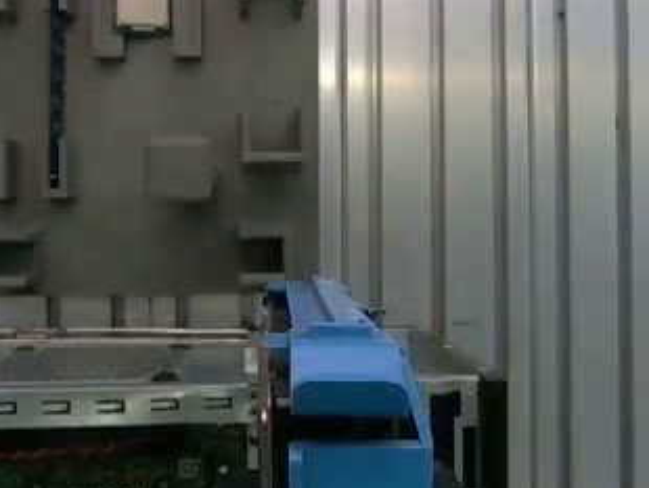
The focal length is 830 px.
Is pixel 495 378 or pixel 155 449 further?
pixel 155 449

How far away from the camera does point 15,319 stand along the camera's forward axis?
0.507 m

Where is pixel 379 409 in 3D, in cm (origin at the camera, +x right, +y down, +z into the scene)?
(0.8, 2.4, 12.3)

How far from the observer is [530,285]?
536mm

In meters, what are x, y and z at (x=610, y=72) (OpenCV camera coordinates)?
(0.183, -0.110, 0.536)

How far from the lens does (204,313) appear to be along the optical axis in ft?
1.689

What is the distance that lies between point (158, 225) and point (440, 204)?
0.581 feet

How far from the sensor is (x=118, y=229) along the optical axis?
0.500m

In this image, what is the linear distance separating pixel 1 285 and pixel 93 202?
0.243 feet

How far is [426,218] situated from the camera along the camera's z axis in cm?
52.8

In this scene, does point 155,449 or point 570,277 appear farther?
point 570,277

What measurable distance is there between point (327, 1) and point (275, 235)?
0.515 ft

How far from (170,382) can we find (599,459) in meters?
0.319

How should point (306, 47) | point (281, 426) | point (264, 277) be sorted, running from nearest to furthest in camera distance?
point (281, 426) < point (264, 277) < point (306, 47)

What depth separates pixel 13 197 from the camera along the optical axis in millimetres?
491

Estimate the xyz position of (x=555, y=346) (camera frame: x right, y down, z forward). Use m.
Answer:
(0.146, 0.064, 0.539)

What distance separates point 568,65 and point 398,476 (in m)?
0.461

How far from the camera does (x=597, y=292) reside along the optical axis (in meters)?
0.540

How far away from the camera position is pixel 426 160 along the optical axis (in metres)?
0.526

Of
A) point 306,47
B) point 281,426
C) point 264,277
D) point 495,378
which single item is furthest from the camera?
point 306,47

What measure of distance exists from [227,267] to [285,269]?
0.155 ft

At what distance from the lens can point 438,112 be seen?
529 millimetres
